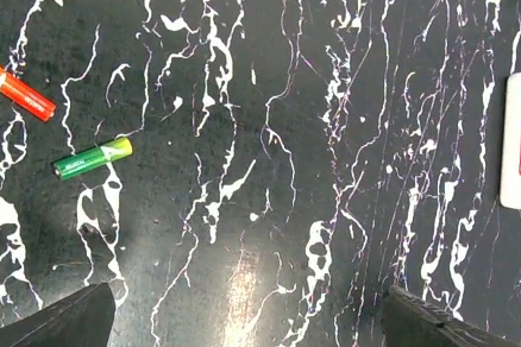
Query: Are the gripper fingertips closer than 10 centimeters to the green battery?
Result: No.
